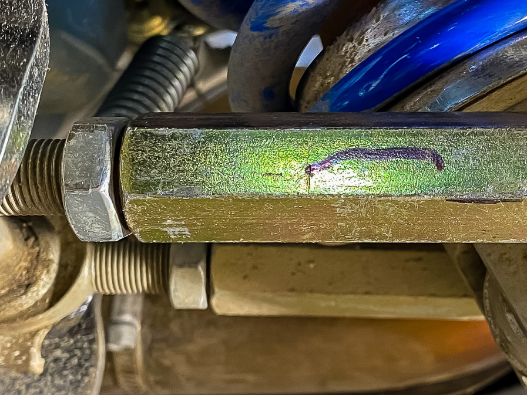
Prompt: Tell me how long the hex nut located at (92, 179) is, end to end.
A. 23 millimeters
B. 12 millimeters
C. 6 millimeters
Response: A

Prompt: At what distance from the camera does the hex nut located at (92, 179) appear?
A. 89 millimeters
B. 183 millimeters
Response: B

